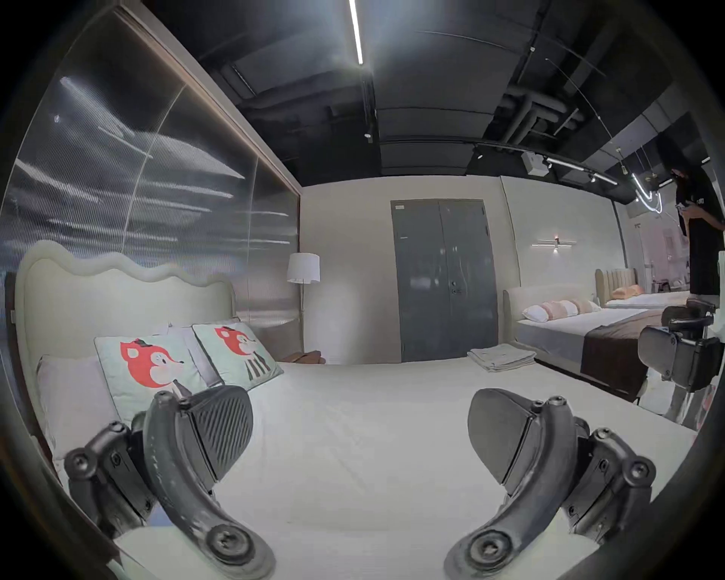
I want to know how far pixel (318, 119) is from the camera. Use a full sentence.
The camera is separated from pixel (318, 119) by 2.623 m.
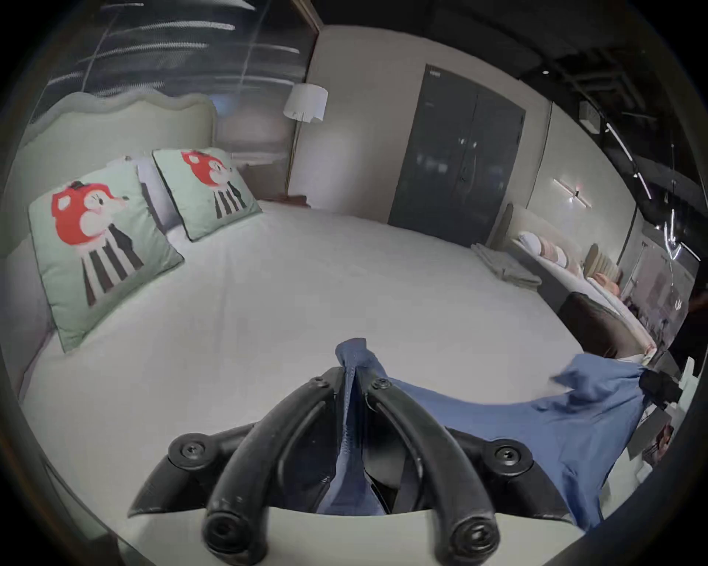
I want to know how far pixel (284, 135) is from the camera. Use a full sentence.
The camera is separated from pixel (284, 135) by 1.851 m.
